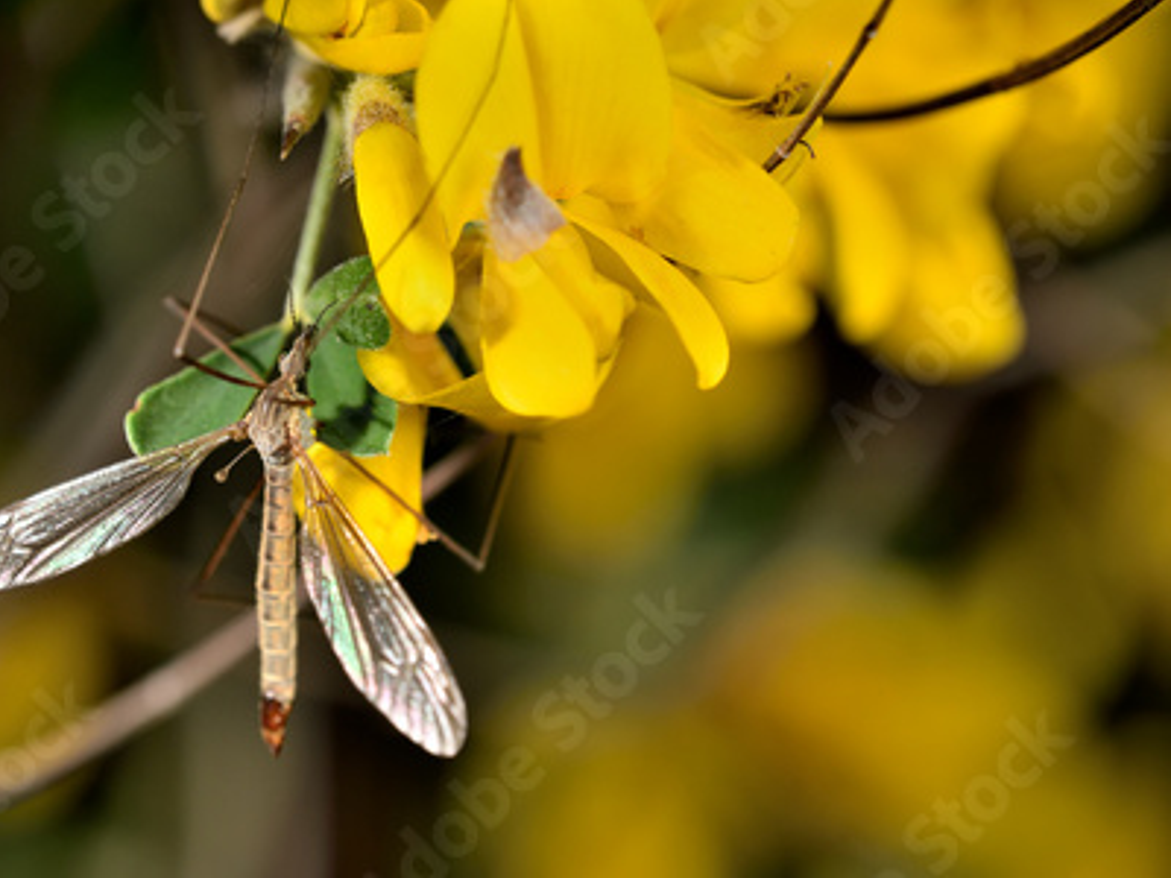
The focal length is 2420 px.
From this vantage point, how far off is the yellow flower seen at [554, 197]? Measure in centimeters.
roughly 11 centimeters
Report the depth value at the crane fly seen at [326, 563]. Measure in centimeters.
roughly 13 centimeters
